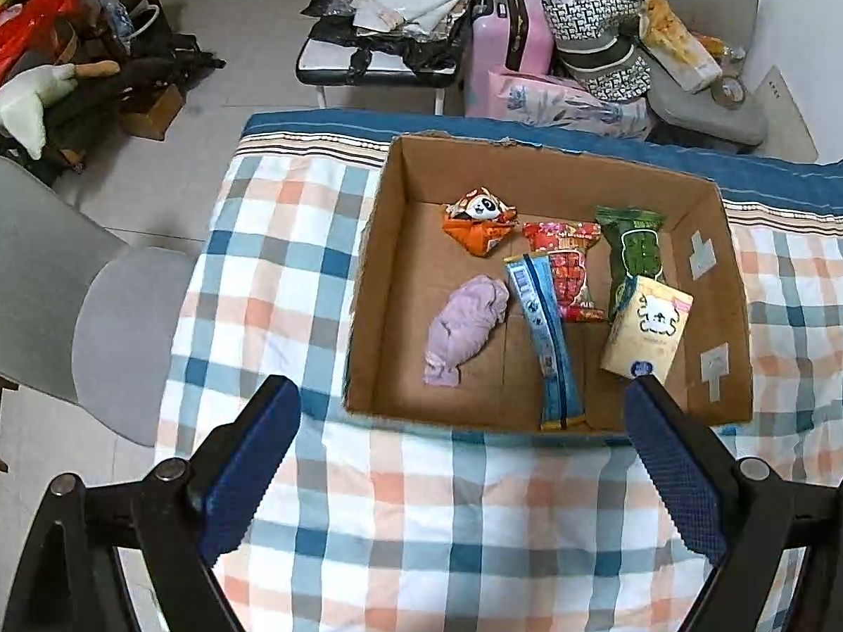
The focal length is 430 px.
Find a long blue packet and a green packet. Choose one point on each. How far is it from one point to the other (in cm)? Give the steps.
Long blue packet: at (547, 340), depth ≈ 37.7 cm
Green packet: at (635, 256), depth ≈ 40.6 cm
Difference in the image plane ≈ 12.3 cm
Depth difference = 40.6 - 37.7 = 2.9 cm
Total distance = √(difference in the image plane² + depth difference²) = √(12.3² + 2.9²) = 12.6 cm
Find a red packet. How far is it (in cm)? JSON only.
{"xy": [566, 270], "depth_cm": 42.1}
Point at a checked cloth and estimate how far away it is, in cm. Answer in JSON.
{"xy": [456, 538], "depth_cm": 32.3}
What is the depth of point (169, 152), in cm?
136.5
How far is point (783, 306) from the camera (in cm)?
44.3
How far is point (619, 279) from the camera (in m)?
0.417
